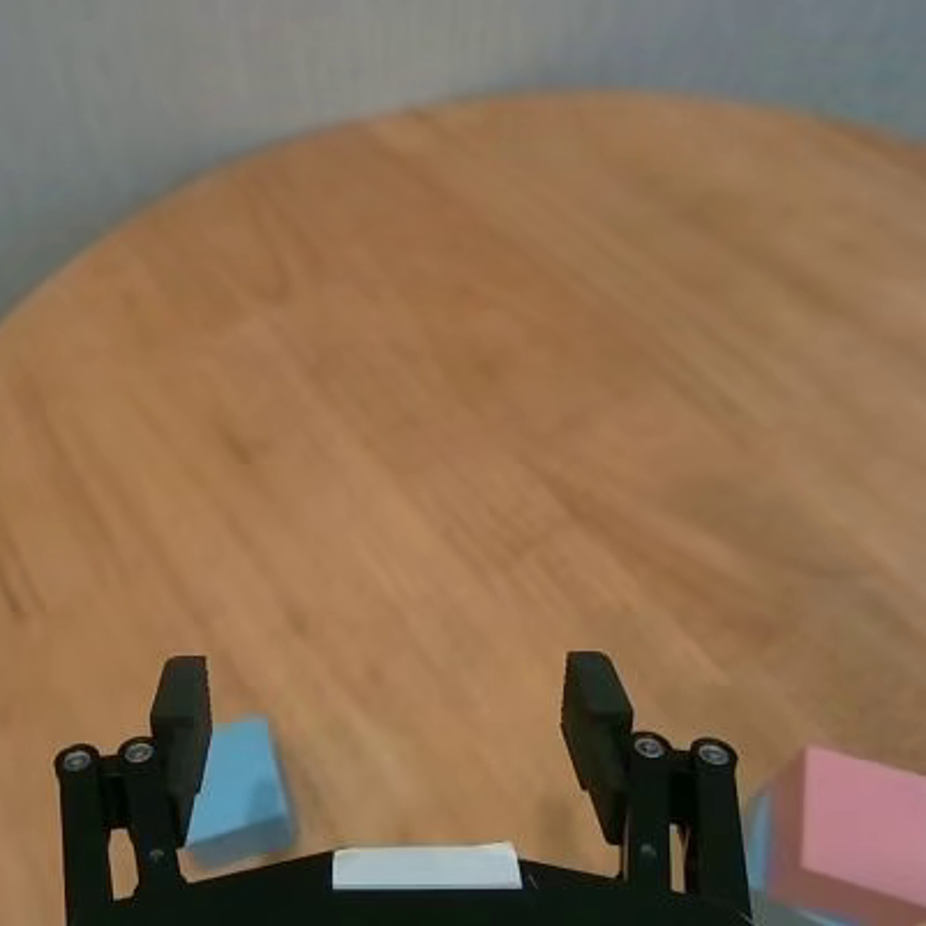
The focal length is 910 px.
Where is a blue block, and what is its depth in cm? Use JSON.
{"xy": [241, 809], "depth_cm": 25.1}
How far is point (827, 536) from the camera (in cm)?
32.5
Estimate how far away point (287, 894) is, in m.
0.104
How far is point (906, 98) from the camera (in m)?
0.625
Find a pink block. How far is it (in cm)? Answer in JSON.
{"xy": [857, 825], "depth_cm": 20.9}
